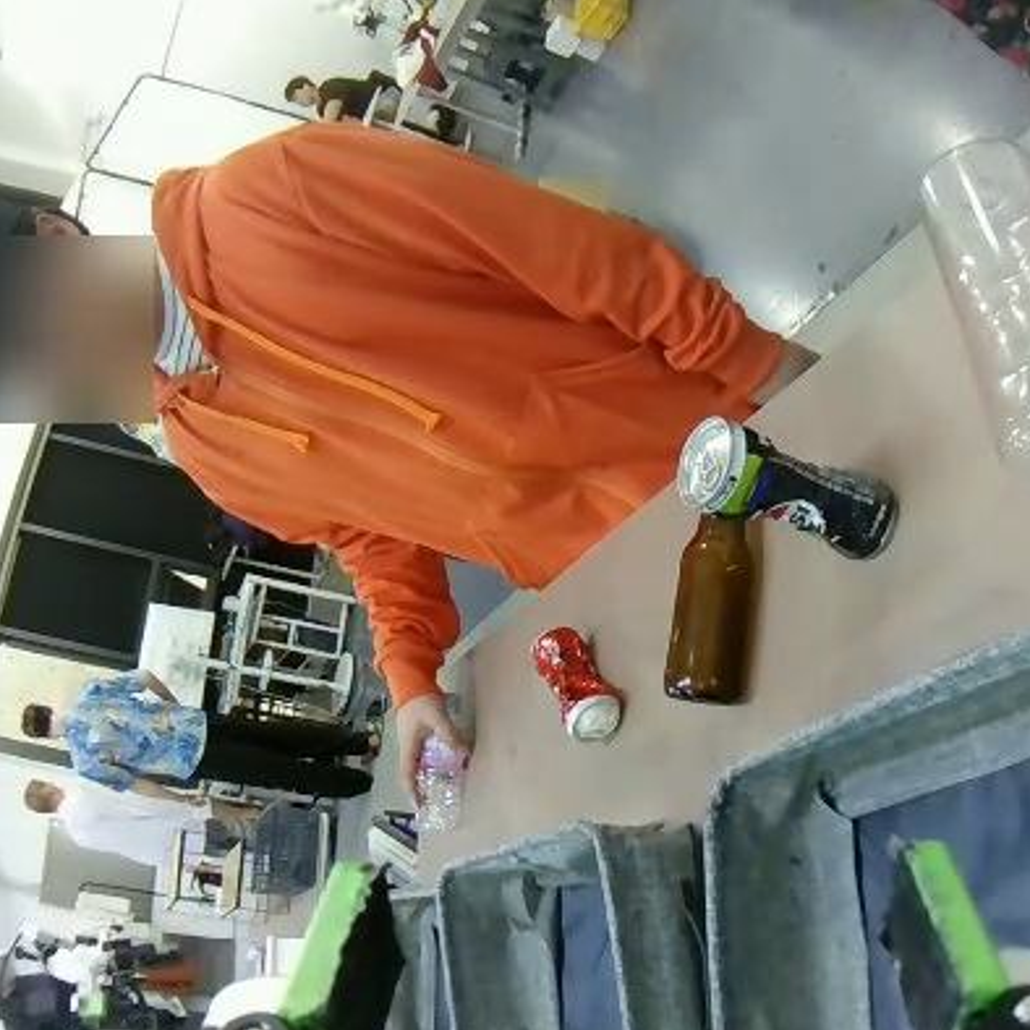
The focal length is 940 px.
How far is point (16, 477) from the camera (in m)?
5.28
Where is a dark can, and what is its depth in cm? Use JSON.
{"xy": [735, 477], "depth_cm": 51.7}
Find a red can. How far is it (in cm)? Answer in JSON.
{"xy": [589, 707], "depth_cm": 81.3}
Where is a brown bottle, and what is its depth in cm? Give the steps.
Position in the image: (717, 568)
Edges: (675, 604), (750, 613)
Apparent size = √((750 - 675)² + (613 - 604)²) = 76 px
Real size ≈ 5.5 cm
Depth = focal length × real size / apparent size = 940 × 5.5 / 76 = 68.0 cm
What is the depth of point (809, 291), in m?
2.28
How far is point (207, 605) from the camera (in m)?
5.97
